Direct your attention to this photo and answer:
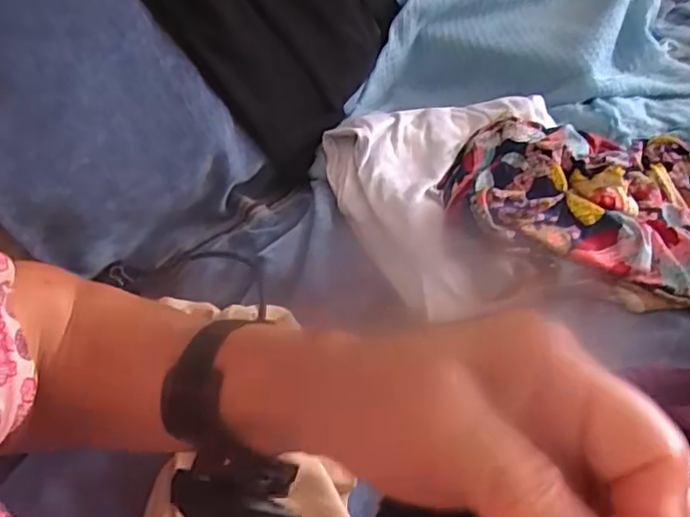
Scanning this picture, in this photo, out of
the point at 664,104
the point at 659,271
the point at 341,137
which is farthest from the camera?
the point at 664,104

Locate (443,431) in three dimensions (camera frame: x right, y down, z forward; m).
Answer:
(0.026, 0.045, 0.157)

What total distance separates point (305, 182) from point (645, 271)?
30.8cm

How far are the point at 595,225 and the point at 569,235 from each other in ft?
0.084

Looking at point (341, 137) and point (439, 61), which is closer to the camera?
point (341, 137)

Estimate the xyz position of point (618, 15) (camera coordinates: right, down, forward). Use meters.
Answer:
(0.294, -0.262, 0.635)

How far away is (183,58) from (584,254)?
0.357 m

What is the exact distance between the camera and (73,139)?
1.549 feet

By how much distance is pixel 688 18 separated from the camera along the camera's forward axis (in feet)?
2.404

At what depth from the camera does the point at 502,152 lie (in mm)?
511

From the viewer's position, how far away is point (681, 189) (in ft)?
1.689

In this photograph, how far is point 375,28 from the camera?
2.055 feet

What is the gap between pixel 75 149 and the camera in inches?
18.64

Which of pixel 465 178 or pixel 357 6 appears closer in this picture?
pixel 465 178

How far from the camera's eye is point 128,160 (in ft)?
1.608

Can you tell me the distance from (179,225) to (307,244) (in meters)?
0.125

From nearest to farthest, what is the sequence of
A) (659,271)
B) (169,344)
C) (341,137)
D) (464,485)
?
(464,485), (169,344), (659,271), (341,137)

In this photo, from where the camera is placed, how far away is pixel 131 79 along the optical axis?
48.8 cm

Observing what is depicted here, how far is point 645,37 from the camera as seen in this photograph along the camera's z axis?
65.7 centimetres

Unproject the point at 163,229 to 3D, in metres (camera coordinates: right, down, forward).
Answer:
(-0.159, -0.025, 0.539)

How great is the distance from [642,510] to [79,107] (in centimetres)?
46.1

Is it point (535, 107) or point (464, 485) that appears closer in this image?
point (464, 485)

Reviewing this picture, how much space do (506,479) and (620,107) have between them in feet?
1.793
